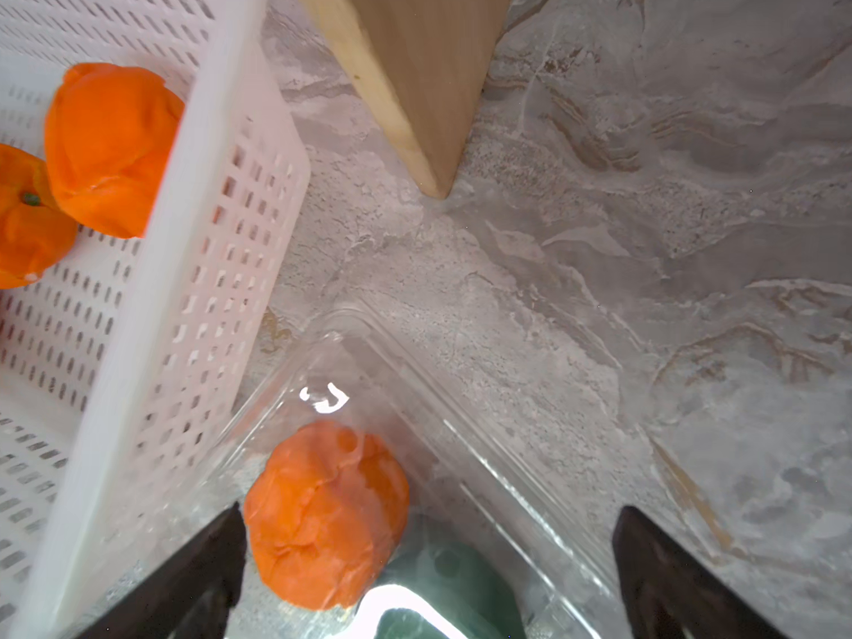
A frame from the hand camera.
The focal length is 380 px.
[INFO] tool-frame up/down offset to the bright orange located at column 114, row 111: Up 3 inches.
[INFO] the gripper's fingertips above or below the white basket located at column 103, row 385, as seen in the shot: Below.
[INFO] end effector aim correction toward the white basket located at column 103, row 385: Left 4 inches, up 1 inch.
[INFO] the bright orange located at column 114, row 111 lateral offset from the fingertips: Left 6 inches.
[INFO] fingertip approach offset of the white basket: 1 inch.
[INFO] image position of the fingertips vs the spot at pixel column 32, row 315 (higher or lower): Lower.
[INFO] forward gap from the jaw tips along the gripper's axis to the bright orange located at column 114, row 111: 5 inches.
